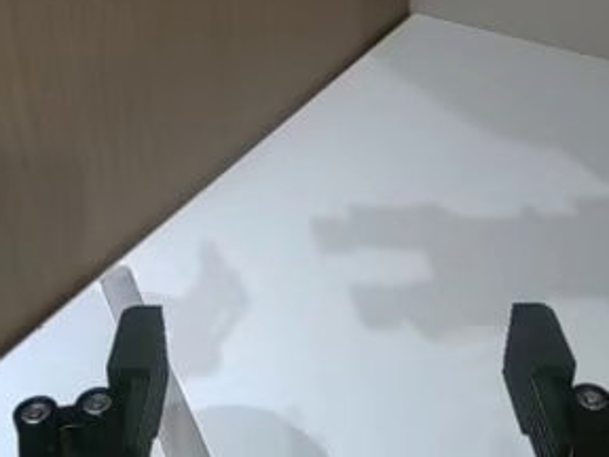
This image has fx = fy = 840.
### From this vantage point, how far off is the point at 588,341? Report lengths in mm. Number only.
449

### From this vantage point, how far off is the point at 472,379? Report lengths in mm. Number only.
429

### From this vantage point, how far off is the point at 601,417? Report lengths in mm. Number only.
157

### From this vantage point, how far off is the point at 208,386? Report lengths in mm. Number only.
429

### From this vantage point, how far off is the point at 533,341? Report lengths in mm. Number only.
171

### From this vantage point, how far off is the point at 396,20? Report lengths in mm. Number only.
756

